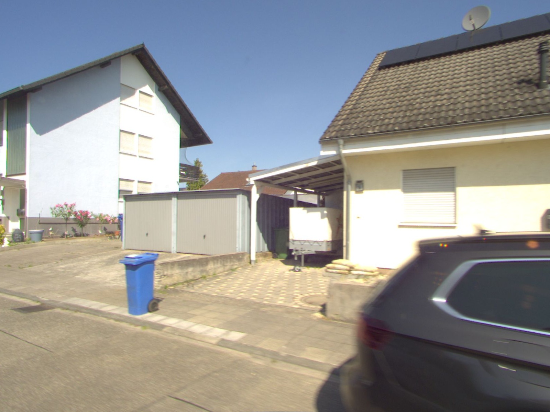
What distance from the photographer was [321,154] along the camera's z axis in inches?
323

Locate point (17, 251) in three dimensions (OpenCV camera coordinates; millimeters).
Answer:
(-10245, 1741, 13467)

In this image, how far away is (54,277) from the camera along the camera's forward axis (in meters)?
8.67

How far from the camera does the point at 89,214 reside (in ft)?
59.9

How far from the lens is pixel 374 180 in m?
8.25

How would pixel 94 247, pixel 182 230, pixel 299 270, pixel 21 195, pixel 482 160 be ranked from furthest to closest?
pixel 21 195
pixel 94 247
pixel 182 230
pixel 299 270
pixel 482 160

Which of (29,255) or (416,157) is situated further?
(29,255)

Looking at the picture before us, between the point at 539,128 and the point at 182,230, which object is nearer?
the point at 539,128

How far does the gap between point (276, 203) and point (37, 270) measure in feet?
24.8

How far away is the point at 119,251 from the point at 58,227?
6821 mm

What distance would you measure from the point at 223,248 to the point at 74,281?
13.4ft

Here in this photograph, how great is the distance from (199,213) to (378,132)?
20.7ft

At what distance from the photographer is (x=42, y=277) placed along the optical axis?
8697 mm

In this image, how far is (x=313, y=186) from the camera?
508 inches

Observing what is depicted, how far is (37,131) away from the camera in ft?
53.4

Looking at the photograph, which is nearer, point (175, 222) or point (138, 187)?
point (175, 222)

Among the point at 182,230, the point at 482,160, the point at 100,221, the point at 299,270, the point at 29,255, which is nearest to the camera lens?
the point at 482,160

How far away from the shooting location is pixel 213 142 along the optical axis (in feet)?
84.0

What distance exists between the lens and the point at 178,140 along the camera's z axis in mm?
23880

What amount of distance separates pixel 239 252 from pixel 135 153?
14179mm

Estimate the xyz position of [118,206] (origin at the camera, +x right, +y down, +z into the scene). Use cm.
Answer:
(-917, 2, 1988)

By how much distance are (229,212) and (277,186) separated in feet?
6.20

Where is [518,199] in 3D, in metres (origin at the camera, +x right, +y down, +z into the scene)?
(4.86, -0.13, 6.72)
